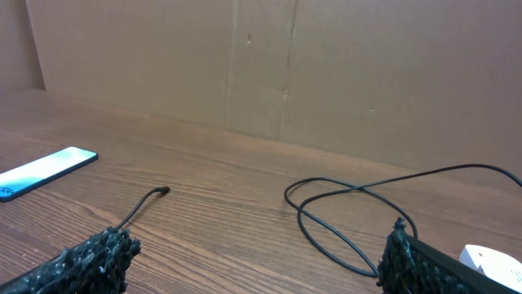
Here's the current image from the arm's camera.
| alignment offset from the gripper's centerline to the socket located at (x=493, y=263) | 10.9 in to the right, then 7.3 in down |
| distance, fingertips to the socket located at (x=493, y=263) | 14.5 in |
